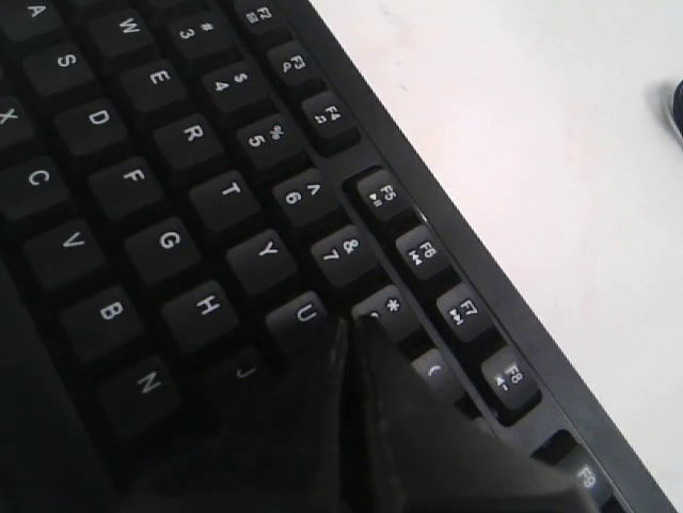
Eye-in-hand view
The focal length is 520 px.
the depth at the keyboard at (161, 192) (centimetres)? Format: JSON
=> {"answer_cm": 13.3}
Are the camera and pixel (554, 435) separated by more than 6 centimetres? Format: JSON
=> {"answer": true}
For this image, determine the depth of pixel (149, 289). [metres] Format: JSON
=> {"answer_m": 0.124}
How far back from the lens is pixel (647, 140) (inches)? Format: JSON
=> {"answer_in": 8.3}
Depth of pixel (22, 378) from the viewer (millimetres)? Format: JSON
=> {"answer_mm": 113}
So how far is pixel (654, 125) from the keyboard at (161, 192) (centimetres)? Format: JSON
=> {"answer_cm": 19.3}
